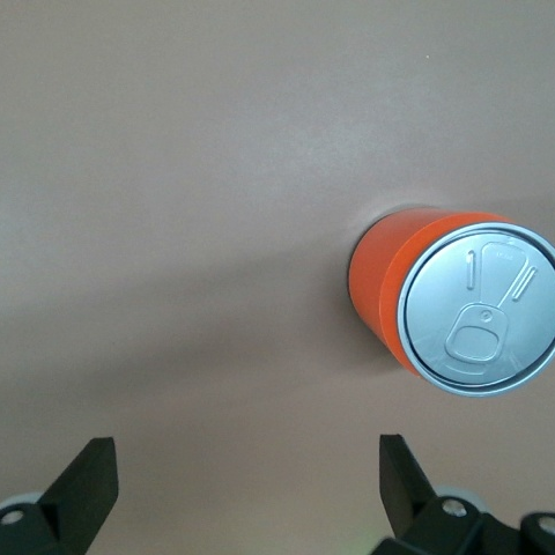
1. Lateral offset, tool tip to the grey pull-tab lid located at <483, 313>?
0.205 m to the right
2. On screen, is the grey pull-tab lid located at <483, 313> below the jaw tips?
no
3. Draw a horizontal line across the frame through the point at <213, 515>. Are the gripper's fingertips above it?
yes
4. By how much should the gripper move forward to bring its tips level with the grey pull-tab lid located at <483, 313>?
0.251 m
